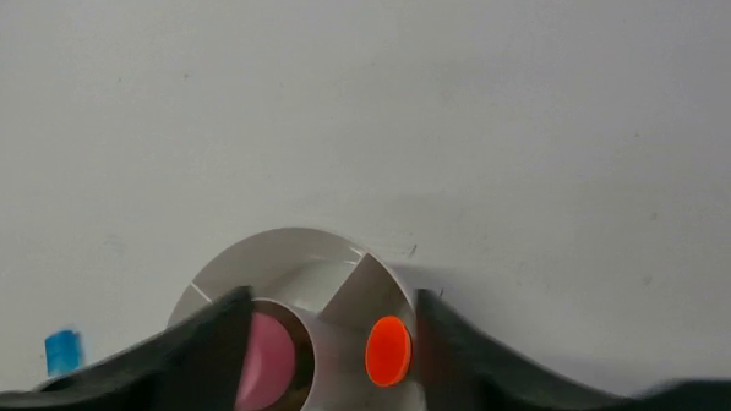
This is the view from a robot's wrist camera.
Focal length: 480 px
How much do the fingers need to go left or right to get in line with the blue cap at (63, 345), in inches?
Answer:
About 9.2 in left.
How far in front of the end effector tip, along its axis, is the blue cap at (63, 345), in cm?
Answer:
Roughly 10.3 cm.
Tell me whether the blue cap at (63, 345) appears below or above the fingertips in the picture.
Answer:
In the picture, the blue cap at (63, 345) is below the fingertips.
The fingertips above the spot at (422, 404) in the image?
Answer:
Yes.
